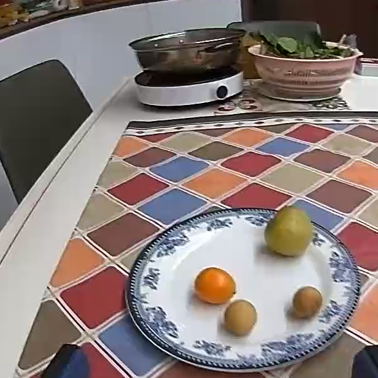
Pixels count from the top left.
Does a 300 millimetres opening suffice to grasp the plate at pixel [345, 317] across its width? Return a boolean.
true

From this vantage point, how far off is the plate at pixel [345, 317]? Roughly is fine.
around 317 millimetres

